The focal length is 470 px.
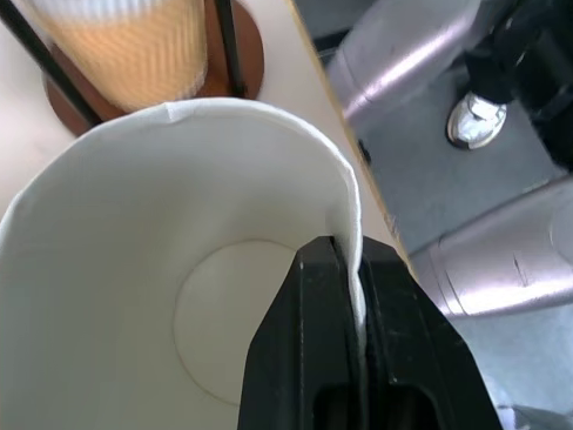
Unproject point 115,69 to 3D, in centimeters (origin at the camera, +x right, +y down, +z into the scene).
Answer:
(-6.4, -5.4, 17.3)

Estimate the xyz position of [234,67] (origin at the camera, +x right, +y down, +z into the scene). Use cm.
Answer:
(-2.3, -6.4, 20.0)

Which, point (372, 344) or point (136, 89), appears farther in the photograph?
point (136, 89)

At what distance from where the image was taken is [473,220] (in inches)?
15.30

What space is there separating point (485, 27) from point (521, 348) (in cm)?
79.6

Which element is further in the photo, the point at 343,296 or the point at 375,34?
the point at 375,34

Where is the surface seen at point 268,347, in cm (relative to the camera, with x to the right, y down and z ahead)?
(-0.3, 1.9, 6.5)

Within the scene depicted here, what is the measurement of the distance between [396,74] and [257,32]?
8.24 inches

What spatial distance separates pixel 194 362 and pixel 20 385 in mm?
66

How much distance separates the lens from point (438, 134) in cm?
105.1

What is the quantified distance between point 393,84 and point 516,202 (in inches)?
5.95

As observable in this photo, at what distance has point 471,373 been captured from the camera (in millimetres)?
61

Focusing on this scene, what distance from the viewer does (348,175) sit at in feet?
0.262

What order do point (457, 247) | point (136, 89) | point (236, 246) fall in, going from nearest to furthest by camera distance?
1. point (236, 246)
2. point (136, 89)
3. point (457, 247)

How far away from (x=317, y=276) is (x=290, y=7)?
8.52 inches

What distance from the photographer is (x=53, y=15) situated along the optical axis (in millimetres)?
140

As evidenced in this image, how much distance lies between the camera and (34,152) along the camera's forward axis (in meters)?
0.226

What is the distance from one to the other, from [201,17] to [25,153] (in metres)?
0.114

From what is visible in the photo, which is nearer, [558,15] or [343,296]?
[343,296]

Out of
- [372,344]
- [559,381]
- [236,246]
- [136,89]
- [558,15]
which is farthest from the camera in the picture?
[559,381]

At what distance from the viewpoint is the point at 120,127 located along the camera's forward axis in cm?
8.6

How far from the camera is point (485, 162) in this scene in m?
1.030

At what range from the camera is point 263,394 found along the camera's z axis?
0.060m
